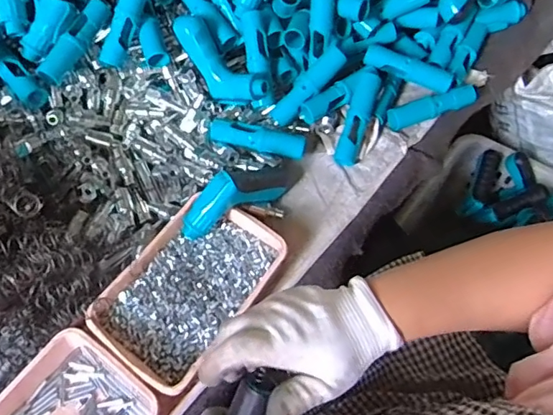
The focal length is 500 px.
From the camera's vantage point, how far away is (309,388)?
1.218 ft

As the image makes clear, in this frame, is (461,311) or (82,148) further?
(82,148)

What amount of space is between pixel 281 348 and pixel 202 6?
1.580 feet

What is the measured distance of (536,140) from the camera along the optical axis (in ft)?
3.14

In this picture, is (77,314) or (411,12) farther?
(411,12)

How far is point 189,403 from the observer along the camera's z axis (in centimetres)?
50.6

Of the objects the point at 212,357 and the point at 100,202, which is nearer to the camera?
the point at 212,357

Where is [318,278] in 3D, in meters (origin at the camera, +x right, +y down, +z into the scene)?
(0.049, 0.084, 0.585)

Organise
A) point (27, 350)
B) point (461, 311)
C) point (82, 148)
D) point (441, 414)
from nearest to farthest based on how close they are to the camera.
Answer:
point (441, 414) → point (461, 311) → point (27, 350) → point (82, 148)

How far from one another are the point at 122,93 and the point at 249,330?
1.311 ft

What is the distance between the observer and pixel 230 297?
549mm

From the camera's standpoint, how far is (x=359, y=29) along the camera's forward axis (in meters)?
0.69

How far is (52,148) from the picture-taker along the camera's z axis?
62.3 centimetres

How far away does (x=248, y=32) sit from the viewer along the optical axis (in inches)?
25.43

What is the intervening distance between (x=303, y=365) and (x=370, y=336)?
0.06 m

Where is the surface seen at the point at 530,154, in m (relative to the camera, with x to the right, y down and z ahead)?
(0.506, -0.105, 0.990)

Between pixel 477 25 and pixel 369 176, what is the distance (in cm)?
31.2

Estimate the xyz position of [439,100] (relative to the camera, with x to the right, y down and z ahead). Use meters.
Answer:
(0.217, -0.143, 0.662)

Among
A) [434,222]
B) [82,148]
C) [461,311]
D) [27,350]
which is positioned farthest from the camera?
[434,222]

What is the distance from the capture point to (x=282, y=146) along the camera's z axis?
63.0cm

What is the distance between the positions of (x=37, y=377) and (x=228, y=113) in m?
0.38

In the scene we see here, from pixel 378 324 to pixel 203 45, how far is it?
0.42m

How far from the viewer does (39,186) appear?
60.1 centimetres
